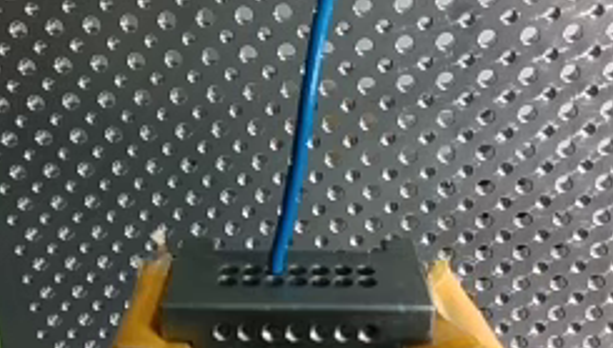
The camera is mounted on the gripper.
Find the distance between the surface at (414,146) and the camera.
The camera is separated from the surface at (414,146) by 40.1 cm.
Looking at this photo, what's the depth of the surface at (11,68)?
In this image, the depth of the surface at (11,68) is roughly 40.1 cm.
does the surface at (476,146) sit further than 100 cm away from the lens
No.
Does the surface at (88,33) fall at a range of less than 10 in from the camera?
No.
